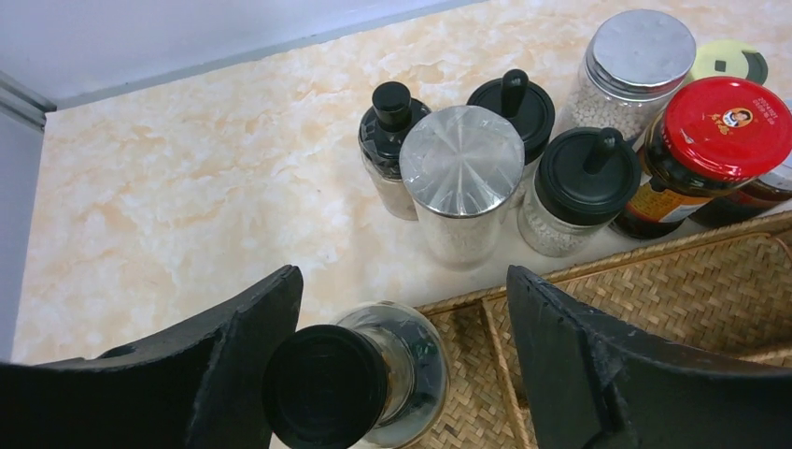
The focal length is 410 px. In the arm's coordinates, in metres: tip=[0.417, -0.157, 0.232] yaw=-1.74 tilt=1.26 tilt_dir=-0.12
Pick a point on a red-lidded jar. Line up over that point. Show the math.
Red-lidded jar: pixel (718, 136)
Where the gripper would land: (416, 303)
Gap right in the image ≈ 0.171 m
Gap up in the image ≈ 0.094 m
Image right, in the arm's axes = (cos(yaw), sin(yaw)) = (cos(-1.74), sin(-1.74)) = (-0.168, -0.986)
Image up, in the arm's axes = (-sin(yaw), cos(yaw)) = (0.986, -0.168)
Move = gap right × image right + gap up × image up = 0.171 × (-0.168, -0.986) + 0.094 × (0.986, -0.168) = (0.064, -0.184) m
New position = tip + move = (0.417, -0.157) + (0.064, -0.184) = (0.481, -0.341) m
Length of the move = √(0.064² + (-0.184)²) = 0.195 m
Lined up to begin with (within 0.02 m)? 0.195 ≥ 0.02, so no
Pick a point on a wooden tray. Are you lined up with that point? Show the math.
Wooden tray: pixel (700, 287)
Where the gripper would land: (416, 303)
Gap right in the image ≈ 0.217 m
Gap up in the image ≈ 0.039 m
Image right, in the arm's axes = (cos(yaw), sin(yaw)) = (cos(-1.74), sin(-1.74)) = (-0.168, -0.986)
Image up, in the arm's axes = (-sin(yaw), cos(yaw)) = (0.986, -0.168)
Move = gap right × image right + gap up × image up = 0.217 × (-0.168, -0.986) + 0.039 × (0.986, -0.168) = (0.002, -0.221) m
New position = tip + move = (0.417, -0.157) + (0.002, -0.221) = (0.419, -0.378) m
Length of the move = √(0.002² + (-0.221)²) = 0.221 m
Lined up (within 0.02 m)? 0.221 ≥ 0.02, so no
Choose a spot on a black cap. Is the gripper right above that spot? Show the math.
Black cap: pixel (325, 374)
Where the gripper would land: (416, 303)
Gap right in the image ≈ -0.013 m
Gap up in the image ≈ -0.036 m
Image right, in the arm's axes = (cos(yaw), sin(yaw)) = (cos(-1.74), sin(-1.74)) = (-0.168, -0.986)
Image up, in the arm's axes = (-sin(yaw), cos(yaw)) = (0.986, -0.168)
Move = gap right × image right + gap up × image up = -0.013 × (-0.168, -0.986) + (-0.036) × (0.986, -0.168) = (-0.033, 0.019) m
New position = tip + move = (0.417, -0.157) + (-0.033, 0.019) = (0.384, -0.138) m
Length of the move = √((-0.033)² + 0.019²) = 0.038 m
Lined up (within 0.02 m)? 0.038 ≥ 0.02, so no
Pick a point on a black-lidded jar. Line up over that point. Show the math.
Black-lidded jar: pixel (397, 111)
Where the gripper would land: (416, 303)
Gap right in the image ≈ -0.014 m
Gap up in the image ≈ 0.127 m
Image right, in the arm's axes = (cos(yaw), sin(yaw)) = (cos(-1.74), sin(-1.74)) = (-0.168, -0.986)
Image up, in the arm's axes = (-sin(yaw), cos(yaw)) = (0.986, -0.168)
Move = gap right × image right + gap up × image up = -0.014 × (-0.168, -0.986) + 0.127 × (0.986, -0.168) = (0.128, -0.008) m
New position = tip + move = (0.417, -0.157) + (0.128, -0.008) = (0.545, -0.165) m
Length of the move = √(0.128² + (-0.008)²) = 0.128 m
Lined up to begin with (within 0.02 m)? 0.128 ≥ 0.02, so no
